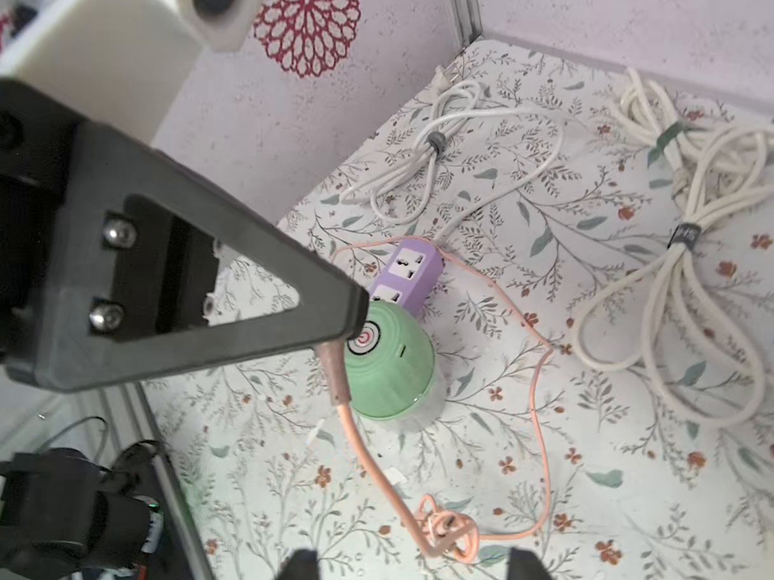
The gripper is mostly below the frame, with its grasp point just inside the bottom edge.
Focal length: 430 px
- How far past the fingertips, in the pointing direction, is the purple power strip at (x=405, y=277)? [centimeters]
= 38.0
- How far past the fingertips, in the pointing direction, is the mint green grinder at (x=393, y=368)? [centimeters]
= 21.9
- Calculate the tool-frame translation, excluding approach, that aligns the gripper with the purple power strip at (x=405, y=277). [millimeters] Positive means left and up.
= (+12, -69)
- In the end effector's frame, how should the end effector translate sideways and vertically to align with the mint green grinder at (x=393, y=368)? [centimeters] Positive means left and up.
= (+1.8, -8.1)
